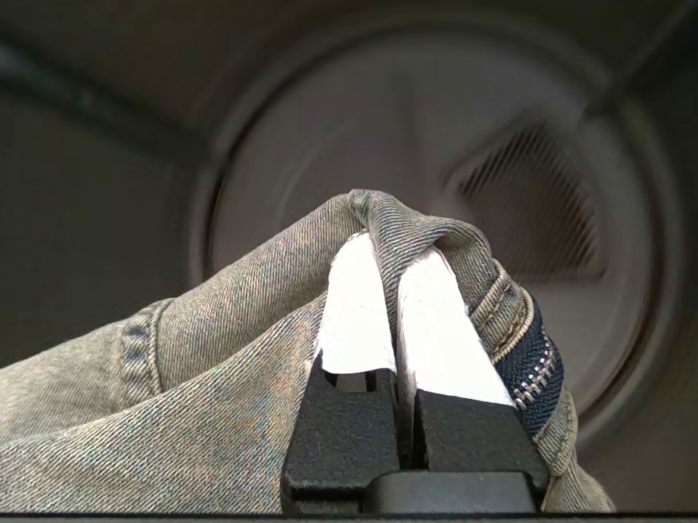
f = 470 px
[request] Tell me: pixel x=642, y=489 or pixel x=302, y=196, which is nearer the camera?
[reply] pixel x=642, y=489
[request] How far back from the lens is pixel x=214, y=254?
[reply] 28.3 inches
[request] If I'm looking through this camera, how far away is pixel x=253, y=222?
[reply] 27.9 inches
[request] Tell me how far into the scene pixel x=654, y=483 sits, measured from the camera.
[reply] 21.7 inches
[request] 20 inches — is pixel x=401, y=189 closer than that to the camera?
[reply] no
